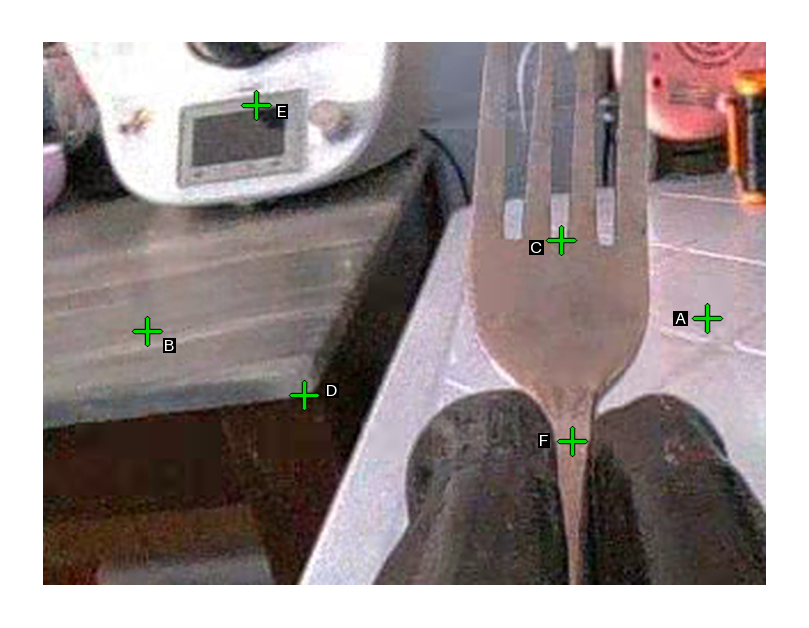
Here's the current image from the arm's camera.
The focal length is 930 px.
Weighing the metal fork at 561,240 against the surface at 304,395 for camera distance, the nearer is the metal fork at 561,240.
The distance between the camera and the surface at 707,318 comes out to 454 mm.
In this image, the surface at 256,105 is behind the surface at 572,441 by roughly 779 mm.
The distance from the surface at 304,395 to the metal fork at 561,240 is 388 mm.
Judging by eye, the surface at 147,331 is 597 mm from the camera.
